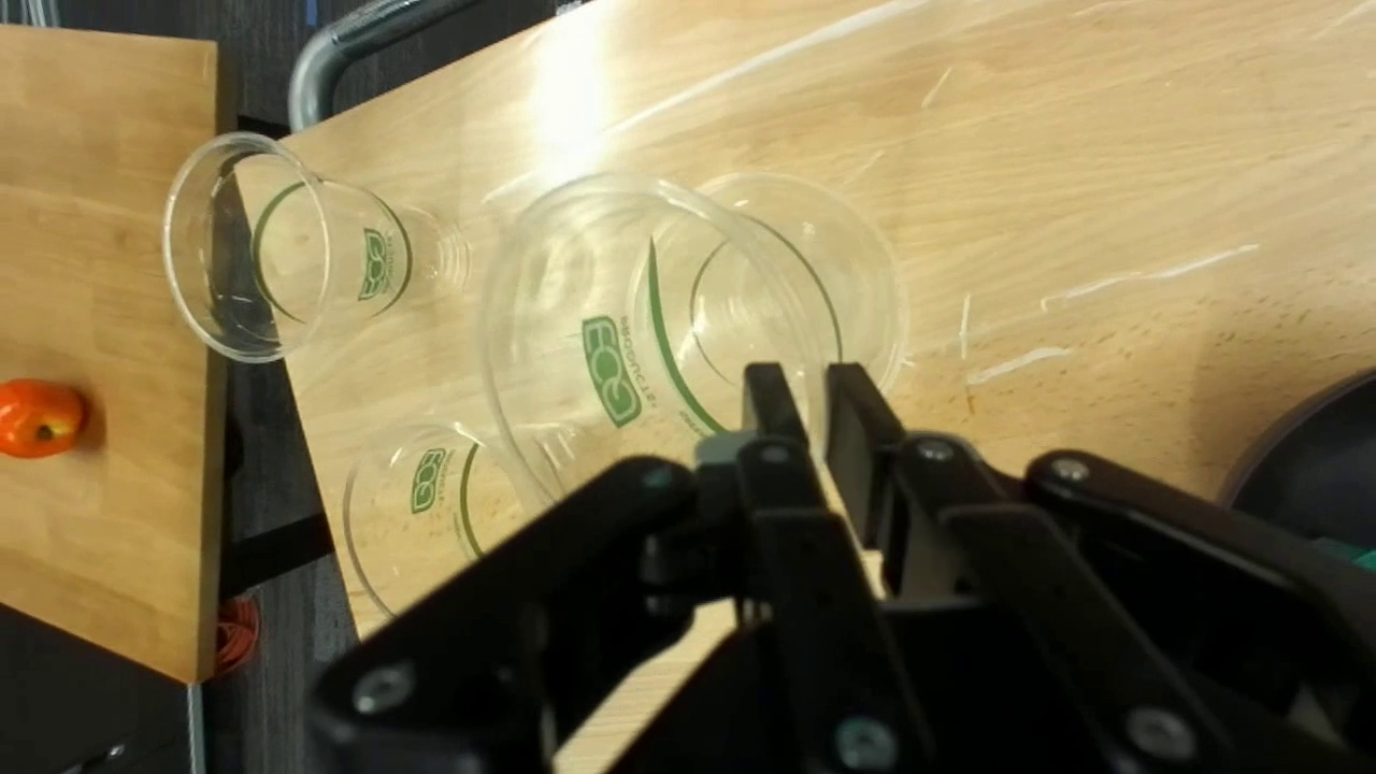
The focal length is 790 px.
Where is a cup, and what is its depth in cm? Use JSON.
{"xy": [298, 256], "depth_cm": 46.5}
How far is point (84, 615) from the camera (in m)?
0.82
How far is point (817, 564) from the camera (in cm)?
9.3
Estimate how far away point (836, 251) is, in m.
0.35
